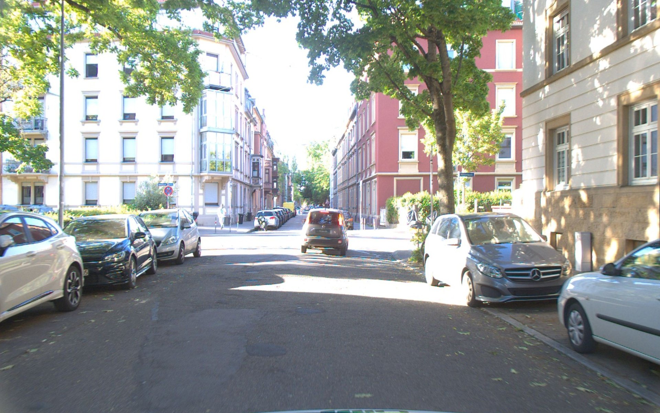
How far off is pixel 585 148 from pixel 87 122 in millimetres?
41026

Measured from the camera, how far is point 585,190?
46.3 ft

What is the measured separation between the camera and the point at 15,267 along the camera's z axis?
6.88 meters

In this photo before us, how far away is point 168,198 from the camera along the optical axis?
37472 mm

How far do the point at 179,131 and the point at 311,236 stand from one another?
28648 mm

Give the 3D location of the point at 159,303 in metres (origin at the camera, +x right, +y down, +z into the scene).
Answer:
(-2.88, 1.56, 9.09)

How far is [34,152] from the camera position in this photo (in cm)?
3953

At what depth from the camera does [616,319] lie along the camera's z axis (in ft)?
19.2

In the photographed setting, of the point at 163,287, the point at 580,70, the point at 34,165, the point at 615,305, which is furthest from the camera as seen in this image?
the point at 34,165

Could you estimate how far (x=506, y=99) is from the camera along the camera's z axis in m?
41.8

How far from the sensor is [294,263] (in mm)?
15675

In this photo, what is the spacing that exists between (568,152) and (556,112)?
119 cm

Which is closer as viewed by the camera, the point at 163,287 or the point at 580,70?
the point at 163,287

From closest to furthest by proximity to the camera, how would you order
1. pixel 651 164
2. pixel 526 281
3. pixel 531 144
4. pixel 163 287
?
pixel 526 281
pixel 163 287
pixel 651 164
pixel 531 144

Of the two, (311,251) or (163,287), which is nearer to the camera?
(163,287)

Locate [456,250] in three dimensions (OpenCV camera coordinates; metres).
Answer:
(2.31, 0.86, 10.64)

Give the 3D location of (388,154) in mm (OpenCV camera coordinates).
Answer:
(4104, -3570, 42572)

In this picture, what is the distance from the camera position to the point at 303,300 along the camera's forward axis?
9.24 m

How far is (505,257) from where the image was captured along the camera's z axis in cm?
941

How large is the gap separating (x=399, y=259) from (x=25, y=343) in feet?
43.9

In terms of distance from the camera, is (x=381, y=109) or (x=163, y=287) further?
(x=381, y=109)

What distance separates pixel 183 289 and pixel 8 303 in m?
4.11

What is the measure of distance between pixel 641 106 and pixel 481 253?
18.7 feet
